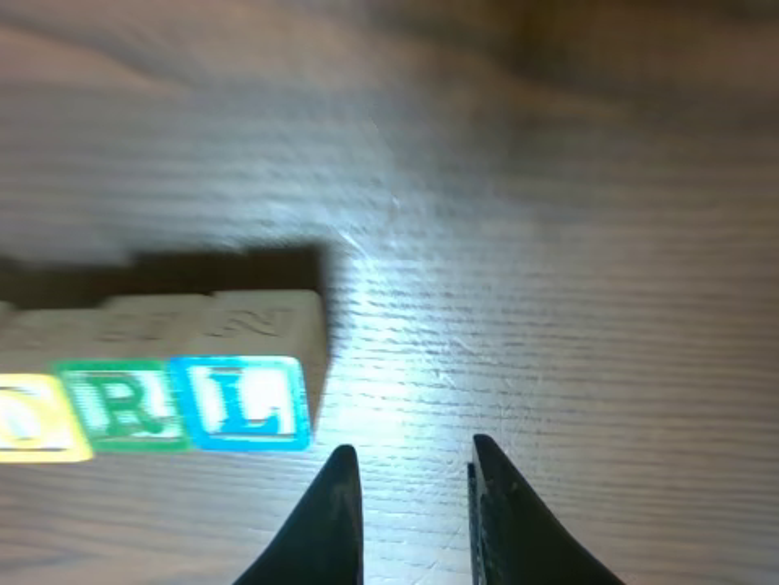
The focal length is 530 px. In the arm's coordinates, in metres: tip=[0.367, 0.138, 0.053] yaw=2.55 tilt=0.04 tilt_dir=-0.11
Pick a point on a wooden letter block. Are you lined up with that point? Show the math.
Wooden letter block: pixel (20, 413)
Where the gripper would land: (408, 320)
Error right in the picture ~ -0.097 m
Error up in the picture ~ -0.013 m
Picture right, in the arm's axes = (cos(yaw), sin(yaw)) = (cos(2.55), sin(2.55)) = (-0.830, 0.558)
Picture up, in the arm's axes = (-sin(yaw), cos(yaw)) = (-0.558, -0.830)
Move = error right * picture right + error up * picture up = -0.097 * (-0.830, 0.558) + (-0.013) * (-0.558, -0.830) = (0.088, -0.043) m
Goal = tip + move = (0.367, 0.138) + (0.088, -0.043) = (0.455, 0.095) m
Distance to move = sqrt(0.088**2 + (-0.043)**2) = 0.098 m
Lined up (within 0.02 m)? 0.098 >= 0.02, so no
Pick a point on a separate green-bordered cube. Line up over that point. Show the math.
Separate green-bordered cube: pixel (120, 390)
Where the gripper would land: (408, 320)
Error right in the picture ~ -0.069 m
Error up in the picture ~ -0.004 m
Picture right, in the arm's axes = (cos(yaw), sin(yaw)) = (cos(2.55), sin(2.55)) = (-0.830, 0.558)
Picture up, in the arm's axes = (-sin(yaw), cos(yaw)) = (-0.558, -0.830)
Move = error right * picture right + error up * picture up = -0.069 * (-0.830, 0.558) + (-0.004) * (-0.558, -0.830) = (0.060, -0.035) m
Goal = tip + move = (0.367, 0.138) + (0.060, -0.035) = (0.427, 0.103) m
Distance to move = sqrt(0.060**2 + (-0.035)**2) = 0.069 m
Lined up before moving (within 0.02 m)? 0.069 >= 0.02, so no
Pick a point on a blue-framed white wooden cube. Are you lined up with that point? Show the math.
Blue-framed white wooden cube: pixel (239, 390)
Where the gripper would land: (408, 320)
Error right in the picture ~ -0.040 m
Error up in the picture ~ -0.004 m
Picture right, in the arm's axes = (cos(yaw), sin(yaw)) = (cos(2.55), sin(2.55)) = (-0.830, 0.558)
Picture up, in the arm's axes = (-sin(yaw), cos(yaw)) = (-0.558, -0.830)
Move = error right * picture right + error up * picture up = -0.040 * (-0.830, 0.558) + (-0.004) * (-0.558, -0.830) = (0.035, -0.019) m
Goal = tip + move = (0.367, 0.138) + (0.035, -0.019) = (0.402, 0.119) m
Distance to move = sqrt(0.035**2 + (-0.019)**2) = 0.040 m
Lined up (within 0.02 m)? 0.040 >= 0.02, so no
